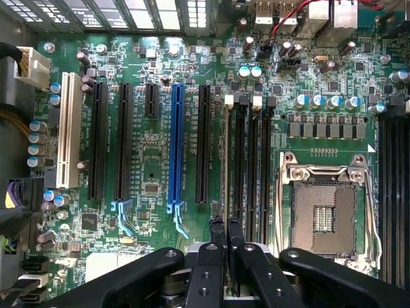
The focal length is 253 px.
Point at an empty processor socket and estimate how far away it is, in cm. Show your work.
Position in the image: (323, 215)
Edges: (293, 218), (354, 220)
Size in pixels = √((354 - 293)² + (220 - 218)²) = 61 px
Physical size ≈ 4.7 cm
Depth = focal length · physical size / size in pixels = 253 · 4.7 / 61 = 19.5 cm
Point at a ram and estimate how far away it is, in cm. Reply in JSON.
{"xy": [224, 160], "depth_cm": 19.4}
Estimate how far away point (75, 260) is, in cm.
19.4
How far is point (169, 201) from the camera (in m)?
0.186
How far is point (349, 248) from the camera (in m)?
0.193
